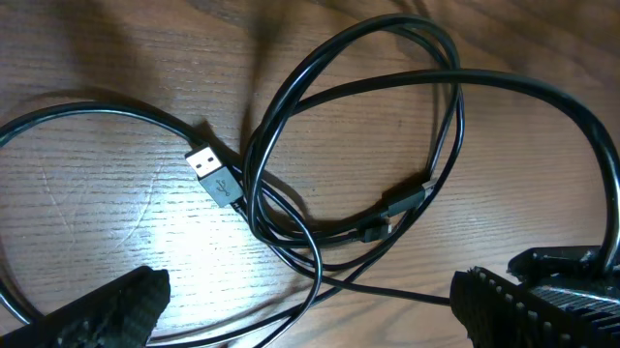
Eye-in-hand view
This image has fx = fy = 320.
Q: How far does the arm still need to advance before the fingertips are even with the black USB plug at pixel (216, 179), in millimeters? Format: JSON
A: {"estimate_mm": 61}
